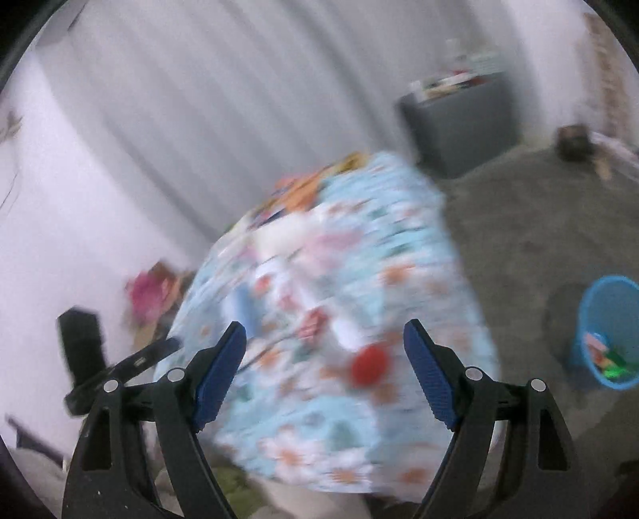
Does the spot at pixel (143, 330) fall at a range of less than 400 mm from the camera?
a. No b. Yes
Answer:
a. No
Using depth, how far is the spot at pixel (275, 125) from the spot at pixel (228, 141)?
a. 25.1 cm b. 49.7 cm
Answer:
a. 25.1 cm
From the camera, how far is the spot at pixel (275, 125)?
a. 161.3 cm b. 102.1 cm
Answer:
b. 102.1 cm
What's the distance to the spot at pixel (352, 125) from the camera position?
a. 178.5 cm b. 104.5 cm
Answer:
b. 104.5 cm
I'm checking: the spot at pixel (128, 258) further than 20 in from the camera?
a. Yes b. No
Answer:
a. Yes
